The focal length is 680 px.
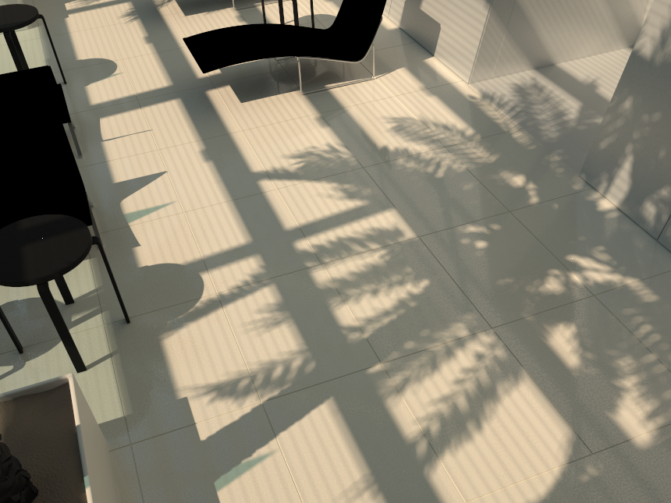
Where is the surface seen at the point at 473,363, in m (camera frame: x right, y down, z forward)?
(0.90, 0.72, 4.35)

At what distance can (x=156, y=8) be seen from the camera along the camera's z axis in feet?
31.8

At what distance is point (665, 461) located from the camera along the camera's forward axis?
368cm

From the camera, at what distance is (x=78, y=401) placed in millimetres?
3447

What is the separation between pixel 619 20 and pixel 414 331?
5.01 m

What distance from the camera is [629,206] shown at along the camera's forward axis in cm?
550

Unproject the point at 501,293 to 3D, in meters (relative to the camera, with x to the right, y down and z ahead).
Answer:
(1.19, 0.30, 4.87)

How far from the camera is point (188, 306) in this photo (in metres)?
4.93

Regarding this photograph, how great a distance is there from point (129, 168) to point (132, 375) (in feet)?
8.72

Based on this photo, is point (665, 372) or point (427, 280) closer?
point (665, 372)

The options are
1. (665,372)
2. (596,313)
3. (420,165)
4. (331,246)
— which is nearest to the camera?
(665,372)

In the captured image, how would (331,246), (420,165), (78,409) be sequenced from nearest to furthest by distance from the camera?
(78,409), (331,246), (420,165)

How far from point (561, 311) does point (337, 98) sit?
367cm

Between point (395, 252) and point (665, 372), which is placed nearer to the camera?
point (665, 372)

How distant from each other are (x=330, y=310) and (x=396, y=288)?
1.73 ft

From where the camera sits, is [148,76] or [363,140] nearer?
[363,140]

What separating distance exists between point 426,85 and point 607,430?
4625mm

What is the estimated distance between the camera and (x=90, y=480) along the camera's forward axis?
3.03 m

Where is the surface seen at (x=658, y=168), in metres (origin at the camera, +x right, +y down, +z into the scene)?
(2.42, -0.61, 5.23)

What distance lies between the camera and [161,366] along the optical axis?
14.7 ft

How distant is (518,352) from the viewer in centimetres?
441

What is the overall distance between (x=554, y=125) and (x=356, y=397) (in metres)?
3.83

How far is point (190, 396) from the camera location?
4.24m
